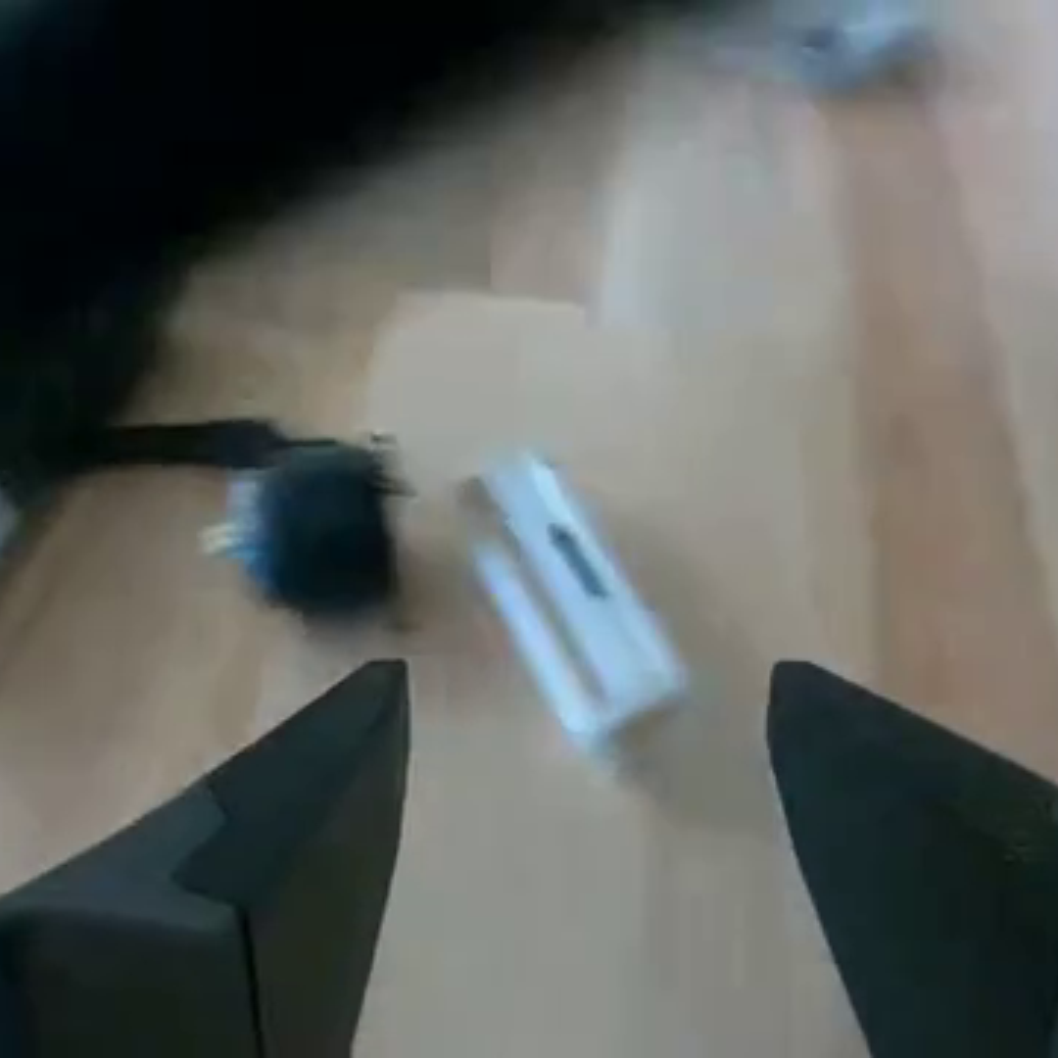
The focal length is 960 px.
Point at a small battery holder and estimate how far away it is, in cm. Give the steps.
Pixel: (565, 592)
Edges: (511, 638), (622, 566)
Apparent span = √((622 − 511)² + (638 − 566)²) = 132 px
Actual span ≈ 2.5 cm
Distance from the camera = focal length × actual span ÷ apparent span = 960 × 2.5 ÷ 132 = 18.2 cm
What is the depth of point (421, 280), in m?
0.236
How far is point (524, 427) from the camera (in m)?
0.205
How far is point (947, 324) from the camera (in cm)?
22.2
